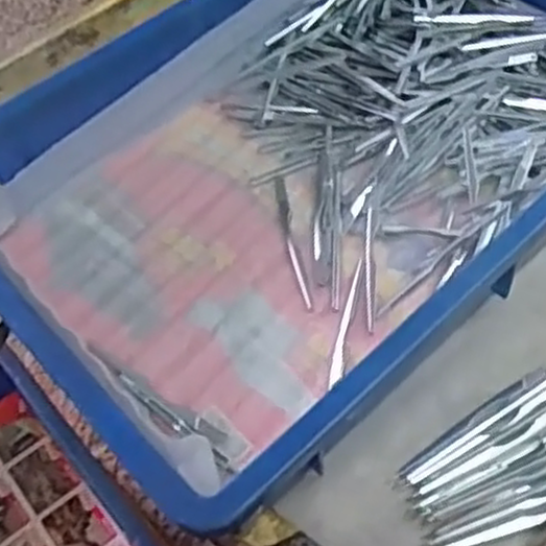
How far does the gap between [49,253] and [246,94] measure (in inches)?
6.73

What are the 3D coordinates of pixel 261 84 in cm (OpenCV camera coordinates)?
(-0.7, -13.3, 57.0)

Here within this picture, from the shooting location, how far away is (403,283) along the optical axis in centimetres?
47.6

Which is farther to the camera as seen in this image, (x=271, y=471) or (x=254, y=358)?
(x=254, y=358)

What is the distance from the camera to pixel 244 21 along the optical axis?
1.835 feet

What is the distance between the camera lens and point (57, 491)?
0.723 meters

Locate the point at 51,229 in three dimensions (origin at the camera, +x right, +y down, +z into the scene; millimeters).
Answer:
(-136, -28, 525)

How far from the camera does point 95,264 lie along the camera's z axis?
50.7 centimetres

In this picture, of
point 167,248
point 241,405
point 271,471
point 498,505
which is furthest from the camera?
point 167,248

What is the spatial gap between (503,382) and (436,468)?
6.1 centimetres

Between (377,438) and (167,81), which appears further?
(167,81)

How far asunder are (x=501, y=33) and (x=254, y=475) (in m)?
0.356

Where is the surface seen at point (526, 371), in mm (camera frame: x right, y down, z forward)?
(141, 55, 441)

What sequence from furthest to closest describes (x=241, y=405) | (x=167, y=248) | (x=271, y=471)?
(x=167, y=248) → (x=241, y=405) → (x=271, y=471)

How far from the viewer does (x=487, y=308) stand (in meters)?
0.464

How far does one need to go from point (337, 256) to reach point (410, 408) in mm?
106

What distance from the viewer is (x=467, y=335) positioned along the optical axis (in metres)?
0.456

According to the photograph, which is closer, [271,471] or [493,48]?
[271,471]

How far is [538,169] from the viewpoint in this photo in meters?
0.495

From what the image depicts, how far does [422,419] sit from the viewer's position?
1.424ft

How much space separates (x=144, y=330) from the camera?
0.485m

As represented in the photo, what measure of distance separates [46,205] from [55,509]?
1.006ft

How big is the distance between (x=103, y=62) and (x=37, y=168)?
0.256 feet
